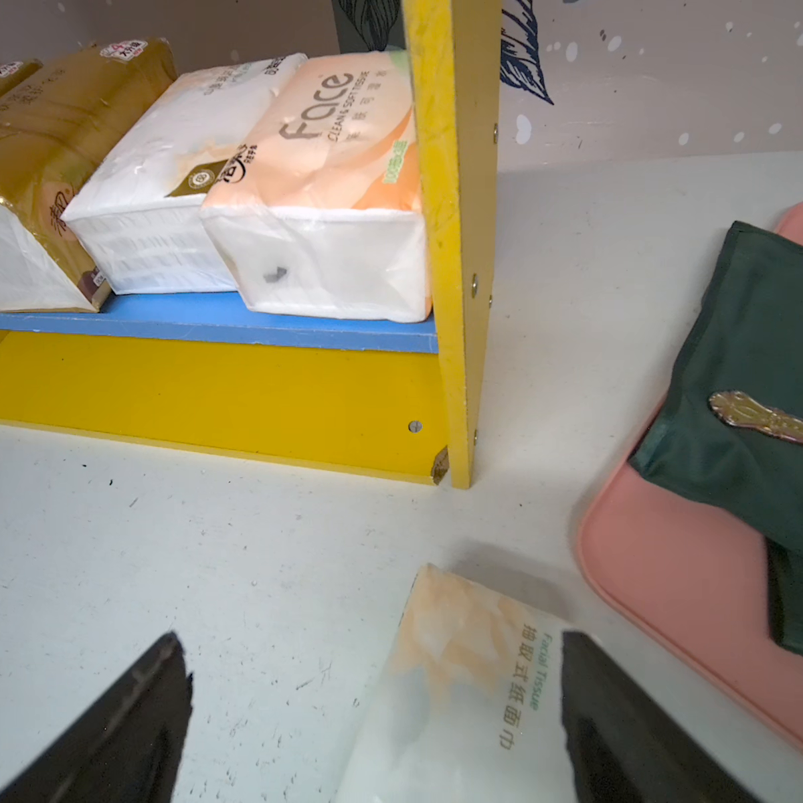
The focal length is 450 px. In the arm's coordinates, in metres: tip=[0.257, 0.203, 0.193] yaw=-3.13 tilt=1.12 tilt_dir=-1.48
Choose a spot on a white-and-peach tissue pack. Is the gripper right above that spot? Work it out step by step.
White-and-peach tissue pack: pixel (462, 694)
Spot straight below the gripper: (420, 711)
Offset right in the image ≈ 0.018 m
Offset up in the image ≈ 0.006 m
Image right, in the arm's axes = (cos(yaw), sin(yaw)) = (cos(-3.13), sin(-3.13)) = (-1.000, -0.012)
Image up, in the arm's axes = (-sin(yaw), cos(yaw)) = (0.012, -1.000)
Move = offset right × image right + offset up × image up = 0.018 × (-1.000, -0.012) + 0.006 × (0.012, -1.000) = (-0.018, -0.006) m
New position = tip + move = (0.257, 0.203) + (-0.018, -0.006) = (0.239, 0.197) m
Length of the move = √((-0.018)² + (-0.006)²) = 0.019 m
Lined up (within 0.02 m)? 0.019 < 0.02, so yes
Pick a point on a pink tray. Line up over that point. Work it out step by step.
Pink tray: pixel (662, 557)
Spot straight below the gripper: (420, 711)
Offset right in the image ≈ 0.137 m
Offset up in the image ≈ 0.071 m
Image right, in the arm's axes = (cos(yaw), sin(yaw)) = (cos(-3.13), sin(-3.13)) = (-1.000, -0.012)
Image up, in the arm's axes = (-sin(yaw), cos(yaw)) = (0.012, -1.000)
Move = offset right × image right + offset up × image up = 0.137 × (-1.000, -0.012) + 0.071 × (0.012, -1.000) = (-0.136, -0.073) m
New position = tip + move = (0.257, 0.203) + (-0.136, -0.073) = (0.121, 0.130) m
Length of the move = √((-0.136)² + (-0.073)²) = 0.154 m
Lined up already (within 0.02 m)? 0.154 ≥ 0.02, so no
